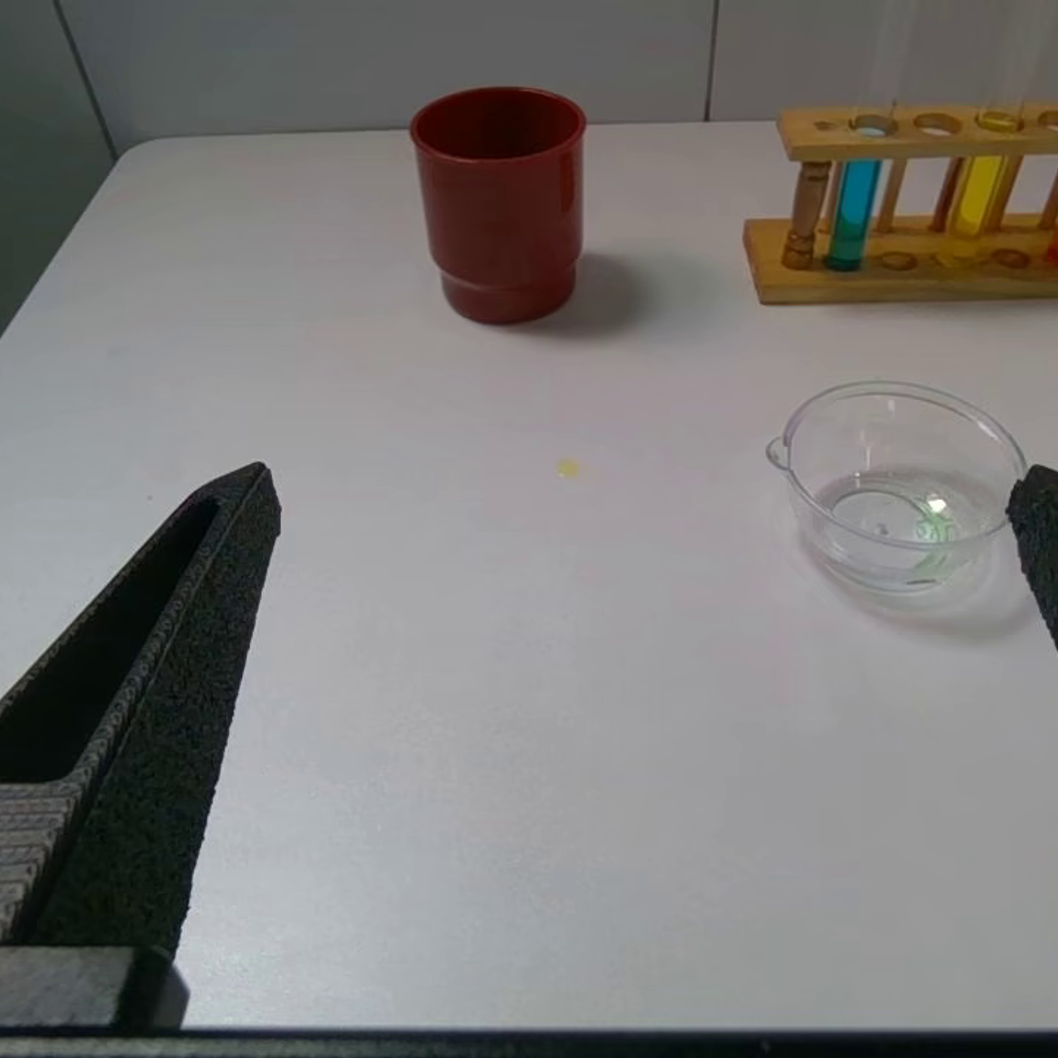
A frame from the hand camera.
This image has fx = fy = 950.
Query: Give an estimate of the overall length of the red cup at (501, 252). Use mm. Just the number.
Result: 115
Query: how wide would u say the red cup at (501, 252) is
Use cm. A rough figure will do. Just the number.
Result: 7
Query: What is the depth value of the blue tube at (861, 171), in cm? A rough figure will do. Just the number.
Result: 44
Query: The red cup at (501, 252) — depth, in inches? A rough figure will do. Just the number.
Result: 18
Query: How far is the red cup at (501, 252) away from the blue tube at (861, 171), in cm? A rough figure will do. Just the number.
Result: 17
